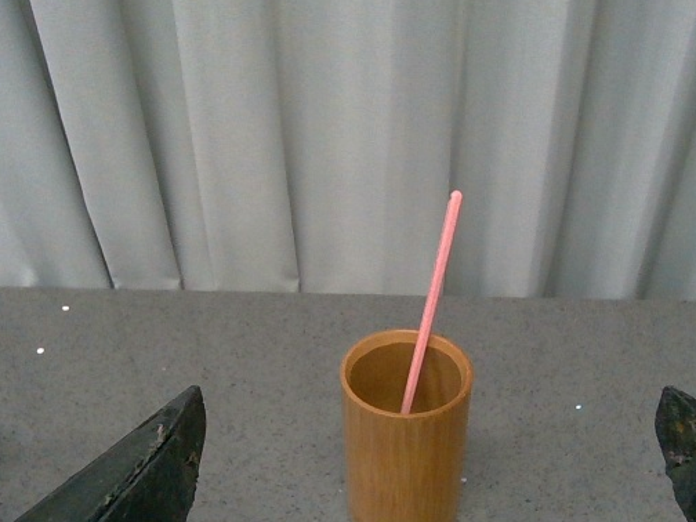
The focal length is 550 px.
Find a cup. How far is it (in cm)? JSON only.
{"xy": [403, 457], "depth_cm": 32.4}
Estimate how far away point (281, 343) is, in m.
0.567
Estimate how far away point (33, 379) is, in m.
0.523
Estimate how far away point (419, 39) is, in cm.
50.5
